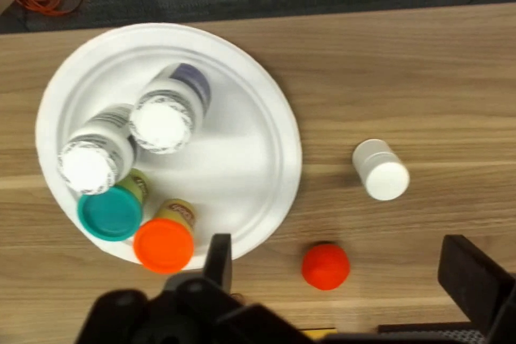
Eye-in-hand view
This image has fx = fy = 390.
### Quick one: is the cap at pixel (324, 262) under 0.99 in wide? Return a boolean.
False

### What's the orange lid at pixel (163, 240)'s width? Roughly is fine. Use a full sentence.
The orange lid at pixel (163, 240) is approximately 2 in in width.

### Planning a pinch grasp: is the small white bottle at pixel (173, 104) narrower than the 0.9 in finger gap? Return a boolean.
False

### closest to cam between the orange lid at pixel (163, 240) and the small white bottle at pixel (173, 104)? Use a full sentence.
Of the orange lid at pixel (163, 240) and the small white bottle at pixel (173, 104), nearest the camera position is the small white bottle.

